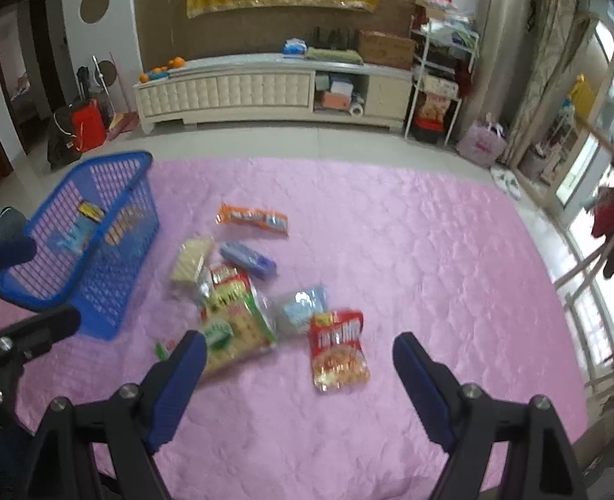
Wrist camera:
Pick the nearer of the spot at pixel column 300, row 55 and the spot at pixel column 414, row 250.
the spot at pixel column 414, row 250
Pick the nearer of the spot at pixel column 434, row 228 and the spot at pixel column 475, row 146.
the spot at pixel column 434, row 228
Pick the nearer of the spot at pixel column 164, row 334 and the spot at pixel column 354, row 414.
the spot at pixel column 354, row 414
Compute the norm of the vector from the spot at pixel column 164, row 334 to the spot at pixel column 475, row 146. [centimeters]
approximately 172.3 centimeters
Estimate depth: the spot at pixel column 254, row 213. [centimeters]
approximately 36.6 centimeters
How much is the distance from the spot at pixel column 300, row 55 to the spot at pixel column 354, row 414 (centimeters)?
approximately 155.7 centimeters
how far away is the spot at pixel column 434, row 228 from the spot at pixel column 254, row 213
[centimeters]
approximately 26.7 centimeters
